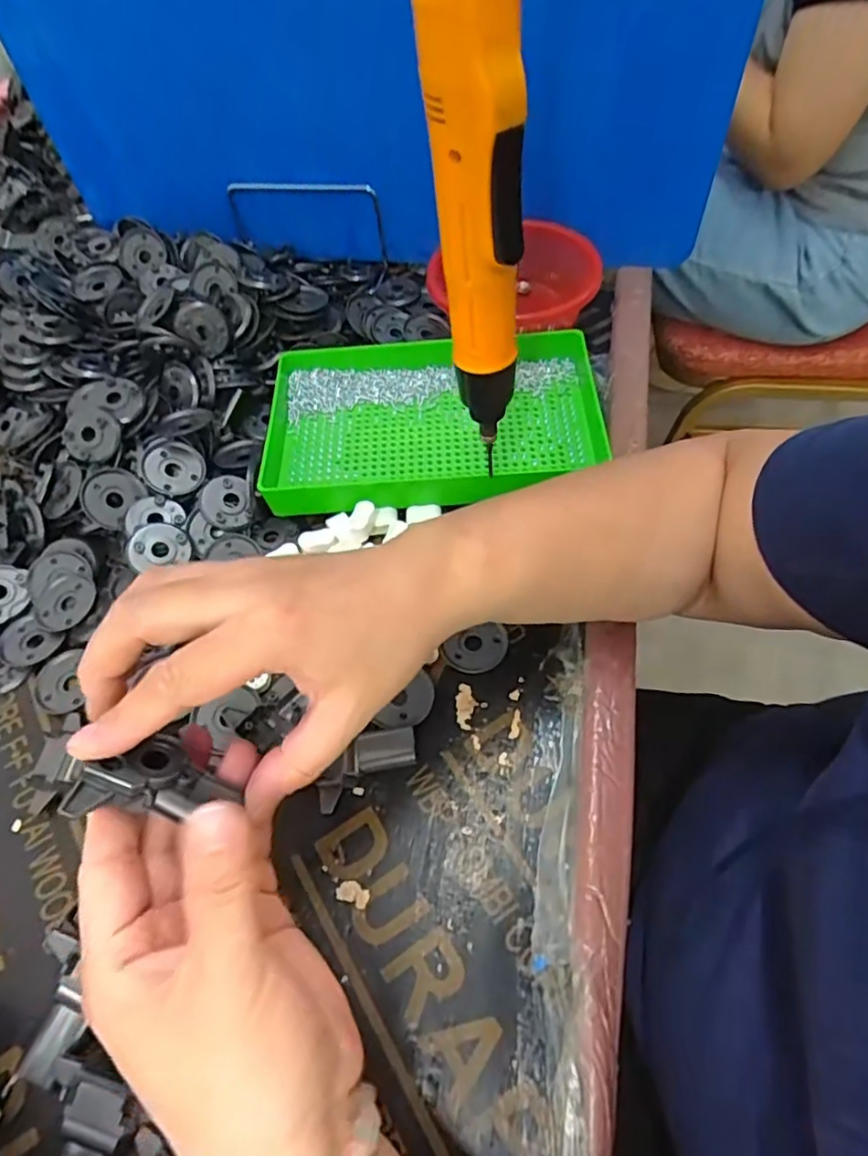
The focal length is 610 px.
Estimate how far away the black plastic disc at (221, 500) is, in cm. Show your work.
Opposite edges: (225, 475), (225, 531)
Physical span ≈ 4.1 cm
Span in pixels = 531 − 475 = 56 px
Distance from the camera = focal length × physical span / span in pixels = 610 × 4.1 / 56 = 44.7 cm
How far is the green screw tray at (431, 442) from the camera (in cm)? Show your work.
Opposite edges: (266, 438), (604, 414)
Physical span ≈ 26.1 cm
Span in pixels = √((604 − 266)² + (438 − 414)²) = 339 px
Distance from the camera = focal length × physical span / span in pixels = 610 × 26.1 / 339 = 47.0 cm
